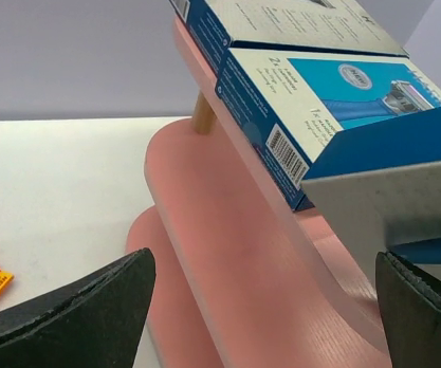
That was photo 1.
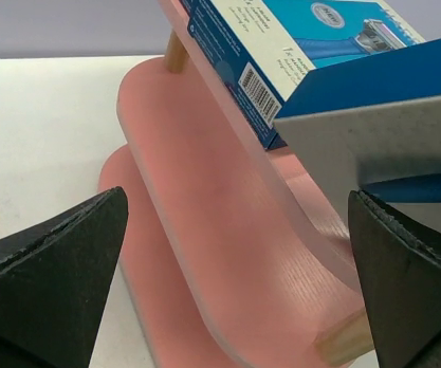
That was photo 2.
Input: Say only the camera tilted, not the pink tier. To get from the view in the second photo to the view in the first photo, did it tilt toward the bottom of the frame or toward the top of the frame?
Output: Toward the top of the frame
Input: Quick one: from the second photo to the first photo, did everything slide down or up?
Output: Down
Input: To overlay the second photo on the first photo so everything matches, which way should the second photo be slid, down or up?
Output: Down
